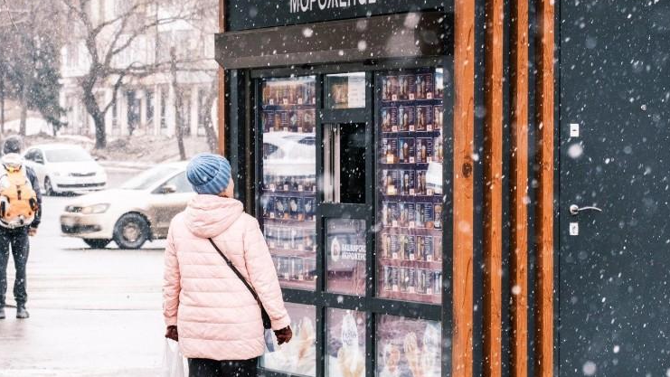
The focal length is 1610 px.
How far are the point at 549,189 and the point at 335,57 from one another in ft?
4.86

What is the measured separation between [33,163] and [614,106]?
39.8m

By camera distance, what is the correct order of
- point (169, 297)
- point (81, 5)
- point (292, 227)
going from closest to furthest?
1. point (169, 297)
2. point (292, 227)
3. point (81, 5)

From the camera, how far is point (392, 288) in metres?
8.97

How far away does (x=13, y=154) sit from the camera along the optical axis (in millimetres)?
15564

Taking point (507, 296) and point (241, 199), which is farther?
point (241, 199)

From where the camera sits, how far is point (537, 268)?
841 centimetres

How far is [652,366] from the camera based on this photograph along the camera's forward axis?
8755 millimetres

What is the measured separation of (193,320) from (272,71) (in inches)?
86.1

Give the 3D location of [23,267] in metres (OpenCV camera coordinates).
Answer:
(-3.07, 0.78, 15.83)

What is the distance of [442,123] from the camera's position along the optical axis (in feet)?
27.4

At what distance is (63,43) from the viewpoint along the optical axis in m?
68.8

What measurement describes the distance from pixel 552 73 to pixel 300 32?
164 centimetres

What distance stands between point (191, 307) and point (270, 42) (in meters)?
2.09

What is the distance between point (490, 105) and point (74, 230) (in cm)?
1892

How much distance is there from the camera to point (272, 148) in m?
9.91

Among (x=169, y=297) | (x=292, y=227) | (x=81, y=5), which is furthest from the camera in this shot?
(x=81, y=5)

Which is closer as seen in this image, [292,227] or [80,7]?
[292,227]

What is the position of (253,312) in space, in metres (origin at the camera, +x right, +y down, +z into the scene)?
(-0.41, 0.62, 8.09)

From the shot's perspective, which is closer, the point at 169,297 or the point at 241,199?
the point at 169,297

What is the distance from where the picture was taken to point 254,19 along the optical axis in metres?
9.92

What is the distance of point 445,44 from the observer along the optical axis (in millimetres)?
8210

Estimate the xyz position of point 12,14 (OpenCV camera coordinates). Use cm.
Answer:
(-1392, -752, 6912)
